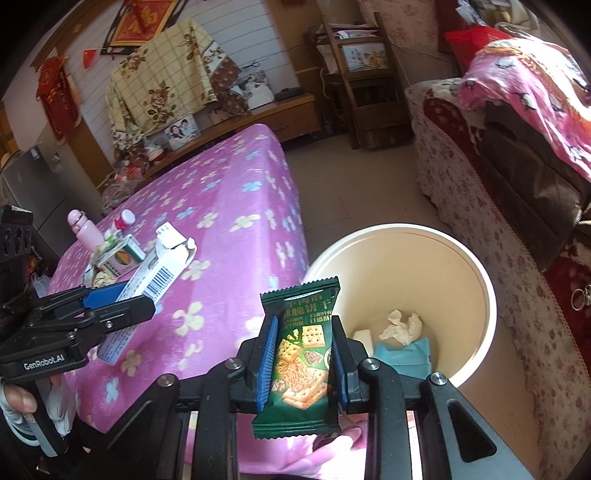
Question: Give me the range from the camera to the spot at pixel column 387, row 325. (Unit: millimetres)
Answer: around 467 mm

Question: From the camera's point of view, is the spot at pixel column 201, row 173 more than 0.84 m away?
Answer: no

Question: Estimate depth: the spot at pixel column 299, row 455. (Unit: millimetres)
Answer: around 144 mm

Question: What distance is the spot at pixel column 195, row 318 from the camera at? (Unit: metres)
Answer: around 0.218 m

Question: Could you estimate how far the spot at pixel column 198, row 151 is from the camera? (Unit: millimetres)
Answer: around 1372 mm

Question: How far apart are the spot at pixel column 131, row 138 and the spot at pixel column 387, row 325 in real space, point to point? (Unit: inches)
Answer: around 77.0 in

